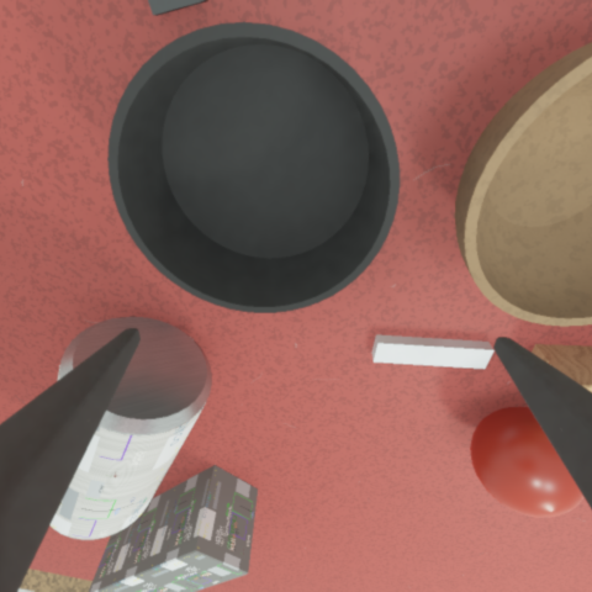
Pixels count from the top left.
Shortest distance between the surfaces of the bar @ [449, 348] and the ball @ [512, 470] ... 0.032 metres
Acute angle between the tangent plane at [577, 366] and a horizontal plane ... 90°
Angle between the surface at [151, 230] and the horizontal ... 89°
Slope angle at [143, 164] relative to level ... 87°
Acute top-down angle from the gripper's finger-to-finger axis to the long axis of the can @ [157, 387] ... 65°
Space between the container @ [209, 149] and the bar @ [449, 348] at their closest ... 0.061 metres
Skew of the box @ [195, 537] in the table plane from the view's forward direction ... 45°
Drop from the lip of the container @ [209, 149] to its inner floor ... 0.034 metres
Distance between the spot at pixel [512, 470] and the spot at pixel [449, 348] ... 0.069 metres
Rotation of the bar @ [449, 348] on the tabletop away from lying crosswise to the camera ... 3°
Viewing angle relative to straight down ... 35°
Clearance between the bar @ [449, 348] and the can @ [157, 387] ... 0.086 metres
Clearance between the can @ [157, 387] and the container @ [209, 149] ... 0.052 metres
